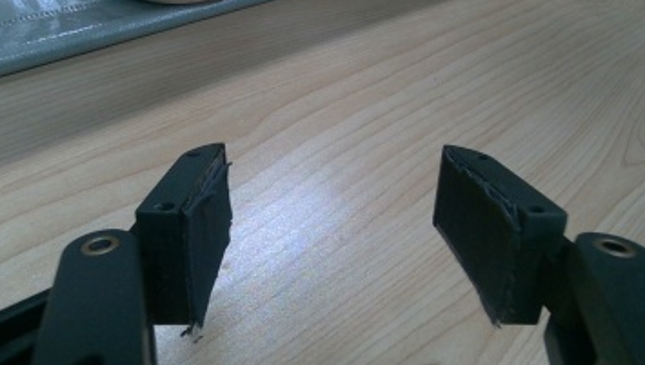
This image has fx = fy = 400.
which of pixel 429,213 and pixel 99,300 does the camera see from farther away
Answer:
pixel 429,213
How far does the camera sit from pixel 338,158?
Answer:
185 mm
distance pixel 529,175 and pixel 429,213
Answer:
70 mm
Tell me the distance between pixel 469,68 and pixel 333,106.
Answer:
103 mm
